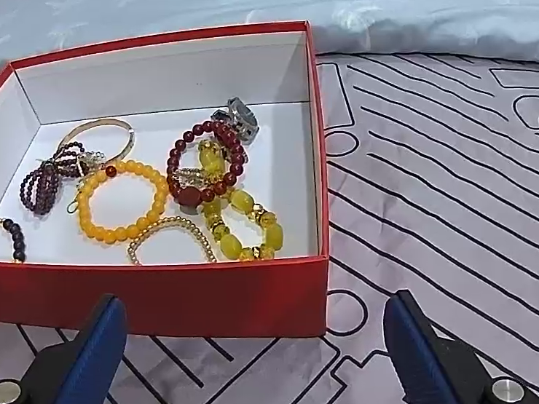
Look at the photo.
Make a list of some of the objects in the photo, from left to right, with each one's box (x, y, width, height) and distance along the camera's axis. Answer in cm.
dark brown bead bracelet: [19, 142, 76, 73], 28.0 cm
yellow bead bracelet: [74, 160, 95, 85], 28.7 cm
dark red bead bracelet: [166, 119, 81, 90], 26.0 cm
yellow bead bracelet: [202, 189, 82, 72], 23.8 cm
silver wristwatch: [212, 98, 47, 46], 29.3 cm

